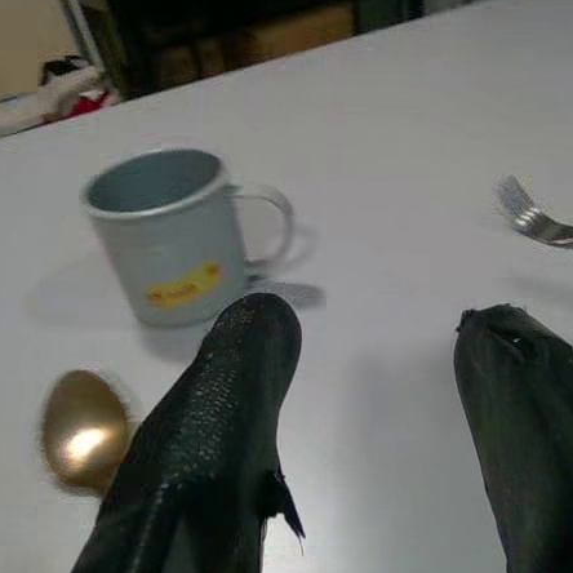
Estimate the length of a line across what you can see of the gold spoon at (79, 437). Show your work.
Real span ≈ 4.7 cm
Endpoints: (58, 481), (108, 382)
Apparent span = √((108 - 58)² + (481 - 382)²) = 111 px
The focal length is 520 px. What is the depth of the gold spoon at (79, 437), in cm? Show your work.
Depth = focal length × real span / apparent span = 520 × 4.7 / 111 = 22.0 cm
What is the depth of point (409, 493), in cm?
20.7
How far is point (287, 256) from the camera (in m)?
0.341
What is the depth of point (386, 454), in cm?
22.1
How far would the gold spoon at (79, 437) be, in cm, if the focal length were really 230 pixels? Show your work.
Depth = focal length × real span / apparent span = 230 × 4.7 / 111 = 9.7 cm
